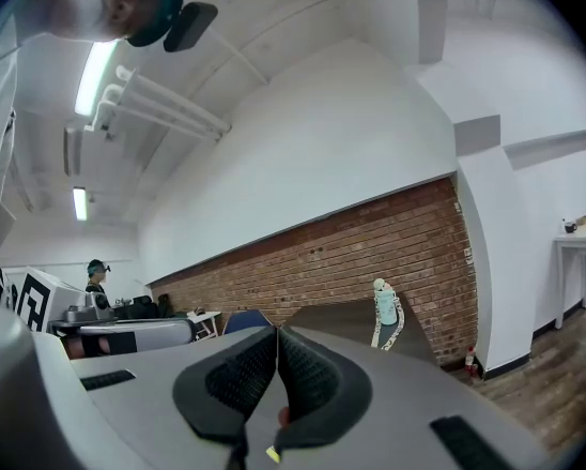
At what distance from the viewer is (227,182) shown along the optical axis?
175.1 centimetres

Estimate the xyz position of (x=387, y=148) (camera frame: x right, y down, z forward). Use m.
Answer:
(0.709, -0.643, 1.056)

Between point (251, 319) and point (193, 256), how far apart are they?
135.1 cm

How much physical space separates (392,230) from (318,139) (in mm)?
960

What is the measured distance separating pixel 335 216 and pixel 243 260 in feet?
3.741

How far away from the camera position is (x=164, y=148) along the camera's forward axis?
1.949 meters

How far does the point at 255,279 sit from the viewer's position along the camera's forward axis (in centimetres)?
172.9

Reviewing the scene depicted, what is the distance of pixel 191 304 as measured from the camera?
2354mm

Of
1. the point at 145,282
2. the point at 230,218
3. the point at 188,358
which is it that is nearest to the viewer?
the point at 188,358

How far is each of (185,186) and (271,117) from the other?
1.712 m

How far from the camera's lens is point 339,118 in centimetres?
120.8

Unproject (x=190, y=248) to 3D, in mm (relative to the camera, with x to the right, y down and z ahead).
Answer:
(-1510, 193, 2086)

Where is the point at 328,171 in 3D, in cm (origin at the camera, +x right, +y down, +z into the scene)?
(29.2, -50.6, 125.2)

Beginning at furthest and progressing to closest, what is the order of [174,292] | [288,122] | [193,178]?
[174,292] > [193,178] > [288,122]

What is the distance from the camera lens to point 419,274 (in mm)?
1063

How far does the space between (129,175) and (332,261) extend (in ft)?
12.820

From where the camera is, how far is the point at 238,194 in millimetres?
1663

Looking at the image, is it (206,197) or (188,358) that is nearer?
(188,358)

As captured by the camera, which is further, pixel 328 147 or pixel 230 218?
pixel 230 218

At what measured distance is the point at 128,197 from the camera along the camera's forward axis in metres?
2.592

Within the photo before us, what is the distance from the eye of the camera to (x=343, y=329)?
2.668 ft

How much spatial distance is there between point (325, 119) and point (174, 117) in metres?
1.721

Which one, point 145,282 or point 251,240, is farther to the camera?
point 145,282
